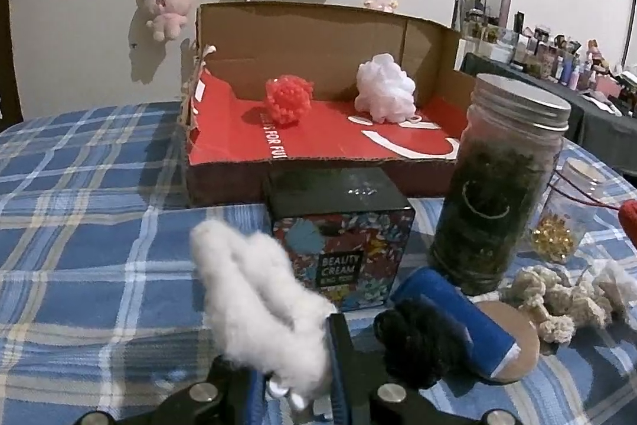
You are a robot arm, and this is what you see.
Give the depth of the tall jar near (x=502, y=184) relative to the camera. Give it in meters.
Roughly 0.166 meters.
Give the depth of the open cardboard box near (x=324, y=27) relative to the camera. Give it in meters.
Roughly 0.426 meters.
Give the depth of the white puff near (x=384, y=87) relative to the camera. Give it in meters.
Roughly 0.411 meters.
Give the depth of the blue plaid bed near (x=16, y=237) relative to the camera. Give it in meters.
Roughly 0.216 meters.
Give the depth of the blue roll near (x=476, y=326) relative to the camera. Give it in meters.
Roughly 0.158 meters.
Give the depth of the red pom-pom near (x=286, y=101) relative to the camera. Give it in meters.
Roughly 0.378 meters.
